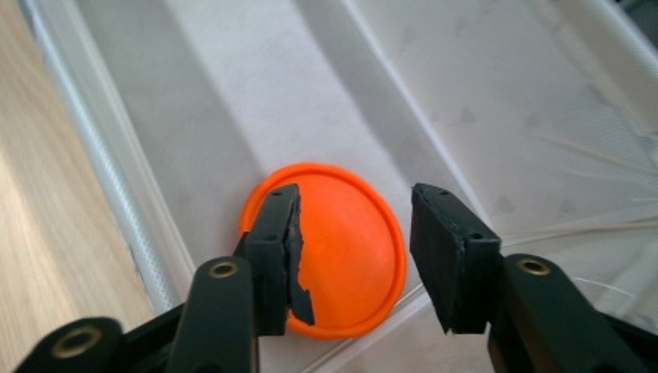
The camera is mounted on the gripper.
Input: Give the pixel coordinates of the orange round disc.
Output: [342, 249]
Input: Check: point [526, 34] nearer than 6 in to camera? (yes/no)
Output: no
Input: Along the viewing direction, how far away is point [360, 190] in inches? Roughly is fine. Just the number.
Output: 12
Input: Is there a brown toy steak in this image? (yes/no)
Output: no
